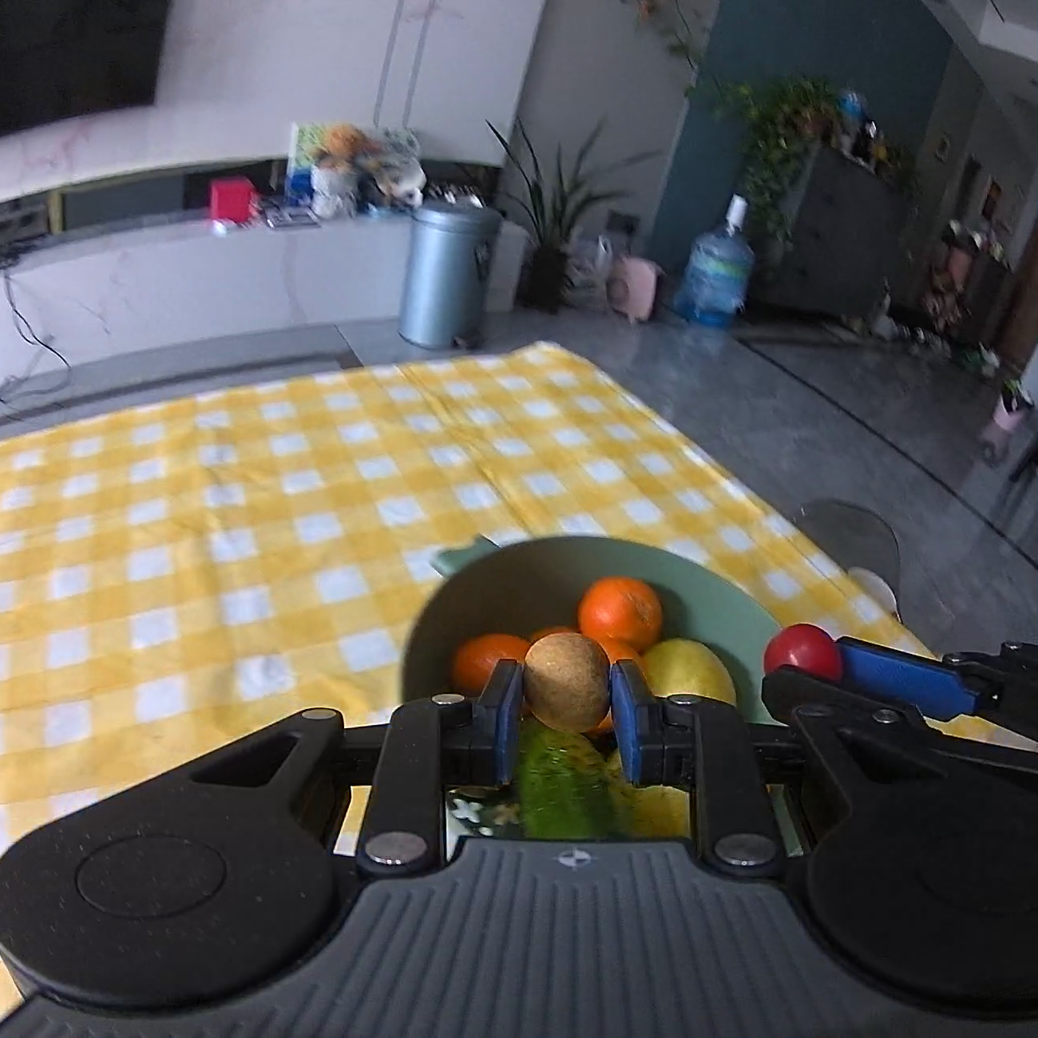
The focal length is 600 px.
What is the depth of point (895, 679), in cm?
16.4
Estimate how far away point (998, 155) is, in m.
3.240
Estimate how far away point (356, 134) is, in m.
1.402
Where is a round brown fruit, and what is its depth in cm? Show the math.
Position in the image: (567, 691)
Endpoints: (566, 632), (566, 731)
Apparent size = 731 - 632 = 99 px
True size ≈ 2.6 cm
Distance from the camera = focal length · true size / apparent size = 600 · 2.6 / 99 = 15.8 cm
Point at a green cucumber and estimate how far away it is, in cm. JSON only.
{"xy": [567, 787], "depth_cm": 19.5}
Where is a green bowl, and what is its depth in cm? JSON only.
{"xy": [491, 584], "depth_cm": 28.6}
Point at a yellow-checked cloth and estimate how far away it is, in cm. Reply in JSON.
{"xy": [251, 496], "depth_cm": 38.8}
